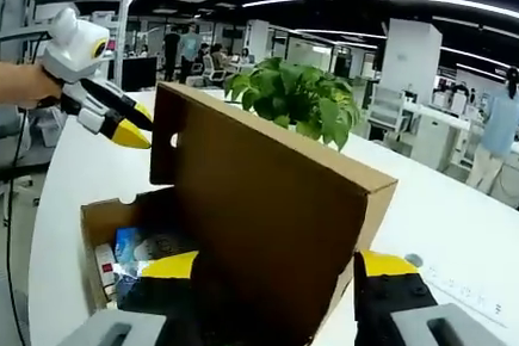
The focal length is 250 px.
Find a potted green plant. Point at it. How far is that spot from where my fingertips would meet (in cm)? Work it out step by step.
Where the fingertips would meet: pixel (298, 247), depth ≈ 12.8 cm
Potted green plant: pixel (303, 98), depth ≈ 60.5 cm
Forward = object depth − fingertip depth = 60.5 − 12.8 = 47.7 cm
Right of the fingertips ≈ 5.3 cm
Down from the fingertips ≈ -16.9 cm
Total distance = √(forward² + right² + down²) = √(47.7² + 5.3² + (-16.9)²) = 50.9 cm
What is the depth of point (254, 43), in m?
5.376
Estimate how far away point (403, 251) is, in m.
0.411
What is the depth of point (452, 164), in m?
2.609
